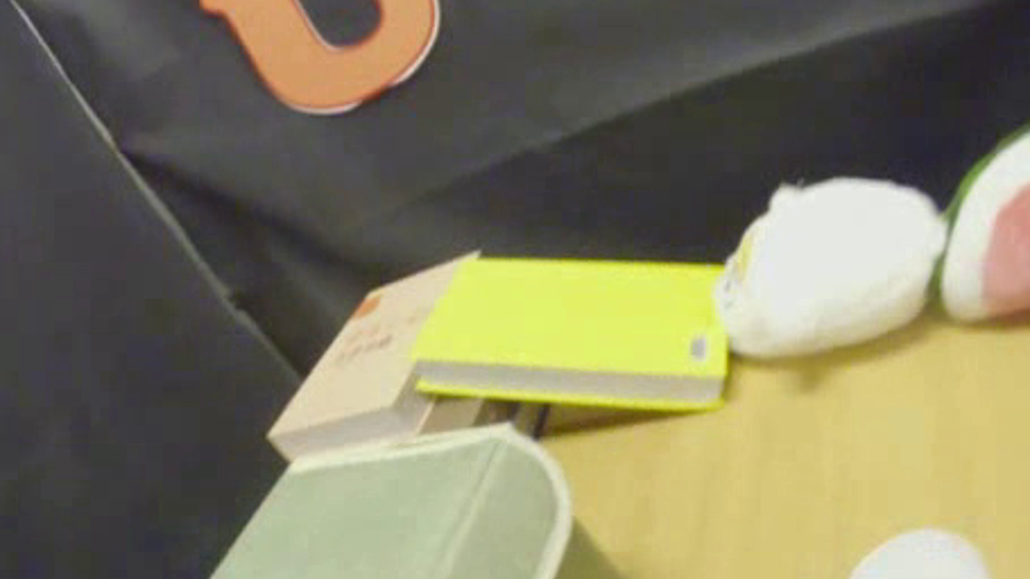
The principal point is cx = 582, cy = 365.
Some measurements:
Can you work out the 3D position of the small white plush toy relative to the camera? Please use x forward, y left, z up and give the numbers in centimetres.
(48.6, -17.0, 7.7)
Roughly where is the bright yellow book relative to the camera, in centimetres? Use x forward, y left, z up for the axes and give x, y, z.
(56.4, 2.1, 3.5)
